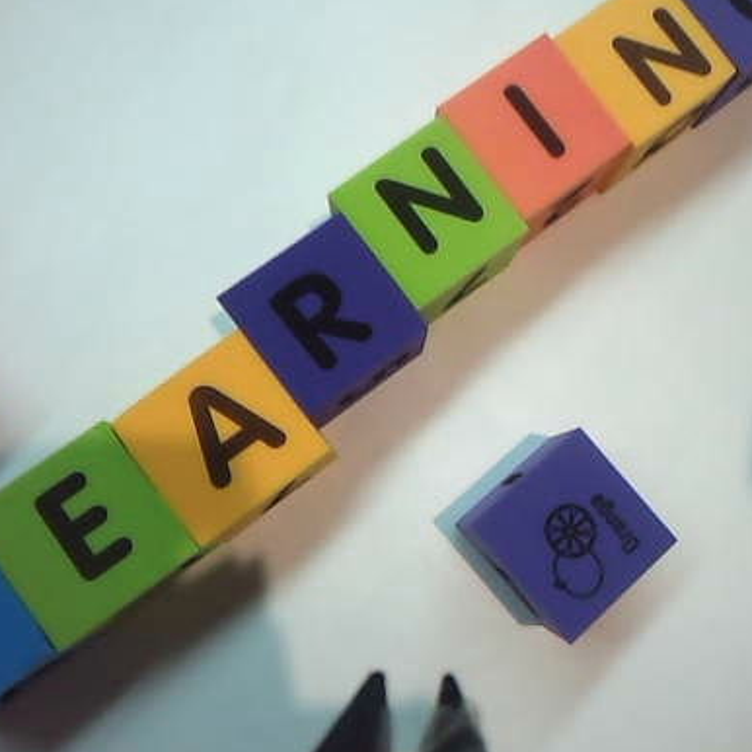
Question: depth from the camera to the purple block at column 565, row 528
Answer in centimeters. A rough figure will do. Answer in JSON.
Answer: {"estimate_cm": 29}

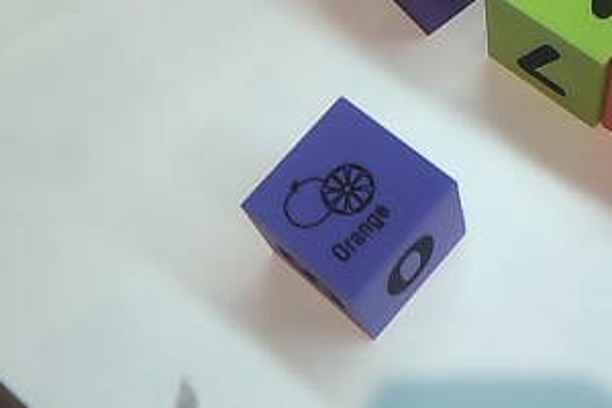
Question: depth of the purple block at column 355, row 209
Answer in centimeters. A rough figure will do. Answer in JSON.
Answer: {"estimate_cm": 30}

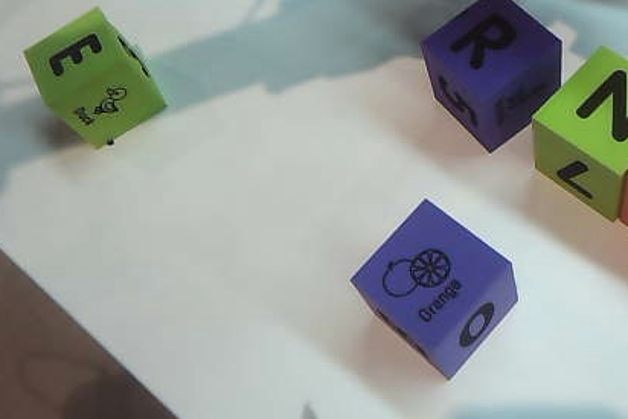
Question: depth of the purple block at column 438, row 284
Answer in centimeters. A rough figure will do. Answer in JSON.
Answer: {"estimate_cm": 30}

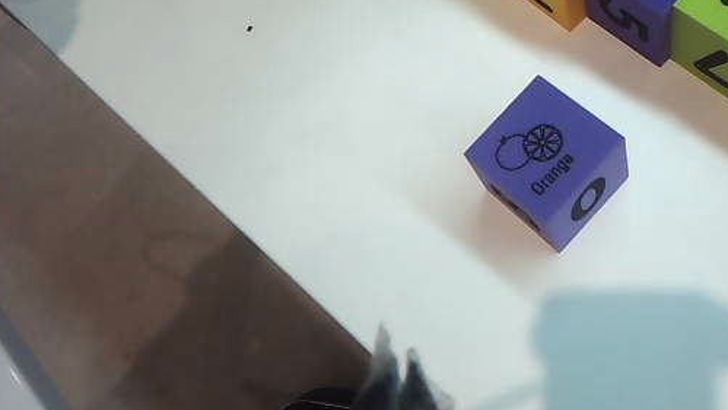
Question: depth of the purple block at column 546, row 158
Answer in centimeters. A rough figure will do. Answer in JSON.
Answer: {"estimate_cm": 29}

